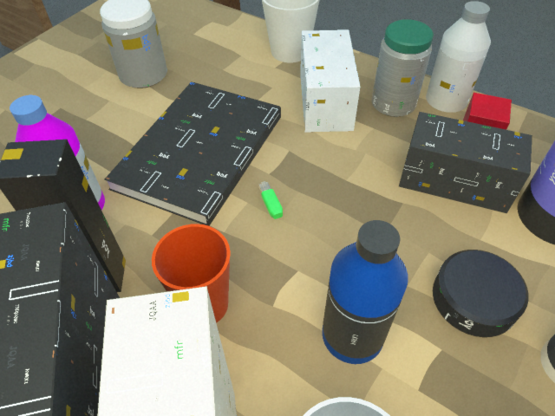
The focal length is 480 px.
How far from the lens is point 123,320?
269 millimetres

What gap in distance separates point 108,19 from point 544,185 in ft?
1.88

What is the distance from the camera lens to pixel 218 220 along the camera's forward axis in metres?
0.57

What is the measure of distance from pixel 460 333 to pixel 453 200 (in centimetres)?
17.3

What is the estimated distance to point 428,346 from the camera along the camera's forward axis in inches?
18.45

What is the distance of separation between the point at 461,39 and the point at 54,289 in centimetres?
55.0

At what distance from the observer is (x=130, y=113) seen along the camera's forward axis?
0.69m

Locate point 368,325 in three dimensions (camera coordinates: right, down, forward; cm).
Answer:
(7.4, 9.6, 39.0)

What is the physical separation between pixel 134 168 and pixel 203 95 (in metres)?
0.16

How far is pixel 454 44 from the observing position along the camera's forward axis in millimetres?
610

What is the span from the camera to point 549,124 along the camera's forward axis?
66.4 cm

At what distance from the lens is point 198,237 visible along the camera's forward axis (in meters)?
0.46

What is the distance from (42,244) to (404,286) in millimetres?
262

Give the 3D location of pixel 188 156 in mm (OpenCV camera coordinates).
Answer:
(-113, -65, 607)

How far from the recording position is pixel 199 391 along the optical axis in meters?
0.24

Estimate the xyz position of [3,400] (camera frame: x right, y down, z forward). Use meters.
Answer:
(-0.142, 0.100, 0.247)

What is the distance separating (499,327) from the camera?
1.480ft
